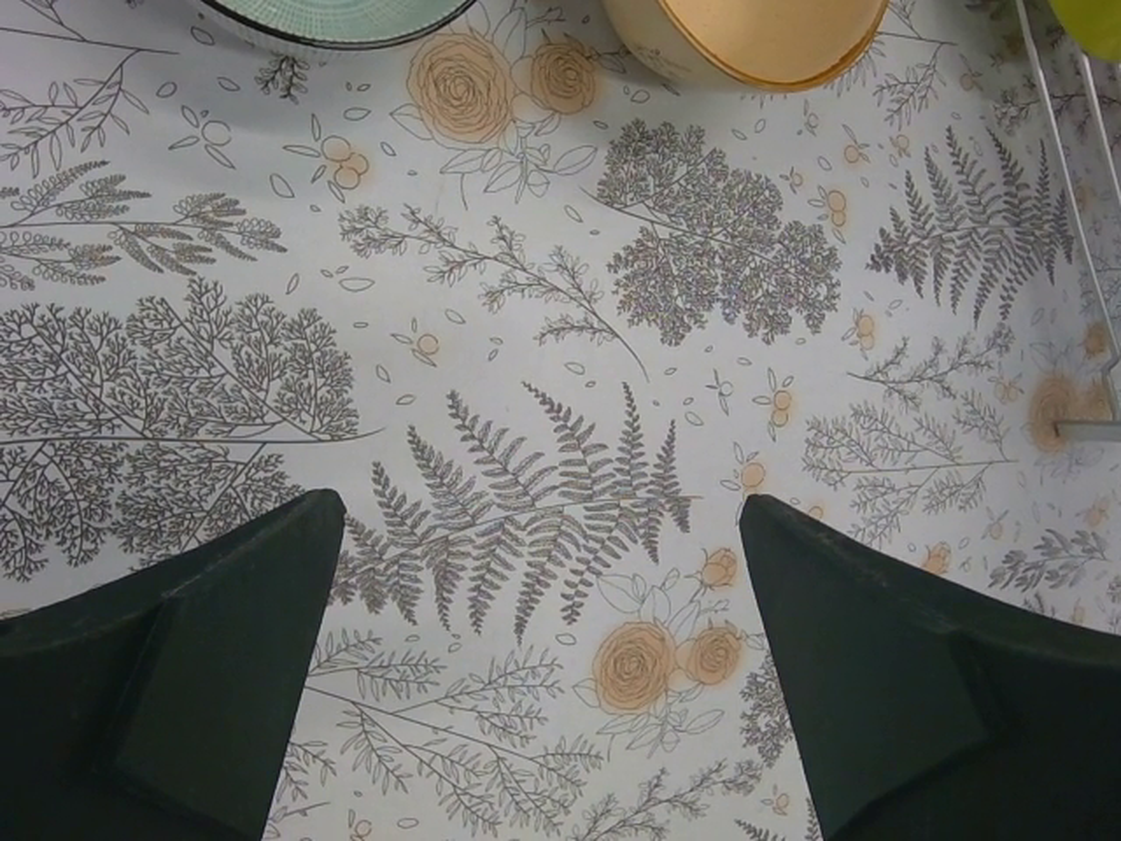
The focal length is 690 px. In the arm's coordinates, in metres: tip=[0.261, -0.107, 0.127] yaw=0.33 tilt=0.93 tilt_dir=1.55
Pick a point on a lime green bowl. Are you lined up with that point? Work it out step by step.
Lime green bowl: pixel (298, 27)
Where the gripper would land if it went straight down: (419, 468)
Gap right in the picture: about -0.045 m
Gap up in the picture: about 0.123 m
Picture right, in the arm's axes = (cos(yaw), sin(yaw)) = (cos(0.33), sin(0.33)) = (0.946, 0.324)
Picture up, in the arm's axes = (-sin(yaw), cos(yaw)) = (-0.324, 0.946)
Move = gap right * picture right + gap up * picture up = -0.045 * (0.946, 0.324) + 0.123 * (-0.324, 0.946) = (-0.082, 0.102) m
Target = tip + move = (0.261, -0.107) + (-0.082, 0.102) = (0.179, -0.005) m
Length of the move = sqrt((-0.082)^2 + 0.102^2) = 0.131 m
Lined up (within 0.02 m)? 0.131 >= 0.02, so no
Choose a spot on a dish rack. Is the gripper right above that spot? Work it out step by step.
Dish rack: pixel (1076, 430)
Where the gripper would land if it went straight down: (419, 468)
Gap right in the picture: about 0.368 m
Gap up in the picture: about 0.012 m
Picture right, in the arm's axes = (cos(yaw), sin(yaw)) = (cos(0.33), sin(0.33)) = (0.946, 0.324)
Picture up, in the arm's axes = (-sin(yaw), cos(yaw)) = (-0.324, 0.946)
Move = gap right * picture right + gap up * picture up = 0.368 * (0.946, 0.324) + 0.012 * (-0.324, 0.946) = (0.344, 0.131) m
Target = tip + move = (0.261, -0.107) + (0.344, 0.131) = (0.605, 0.024) m
Length of the move = sqrt(0.344^2 + 0.131^2) = 0.368 m
Lined up (within 0.02 m)? 0.368 >= 0.02, so no
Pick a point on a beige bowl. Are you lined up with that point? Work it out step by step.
Beige bowl: pixel (773, 44)
Where the gripper would land if it went straight down: (419, 468)
Gap right in the picture: about 0.105 m
Gap up in the picture: about 0.147 m
Picture right, in the arm's axes = (cos(yaw), sin(yaw)) = (cos(0.33), sin(0.33)) = (0.946, 0.324)
Picture up, in the arm's axes = (-sin(yaw), cos(yaw)) = (-0.324, 0.946)
Move = gap right * picture right + gap up * picture up = 0.105 * (0.946, 0.324) + 0.147 * (-0.324, 0.946) = (0.052, 0.173) m
Target = tip + move = (0.261, -0.107) + (0.052, 0.173) = (0.313, 0.066) m
Length of the move = sqrt(0.052^2 + 0.173^2) = 0.181 m
Lined up (within 0.02 m)? 0.181 >= 0.02, so no
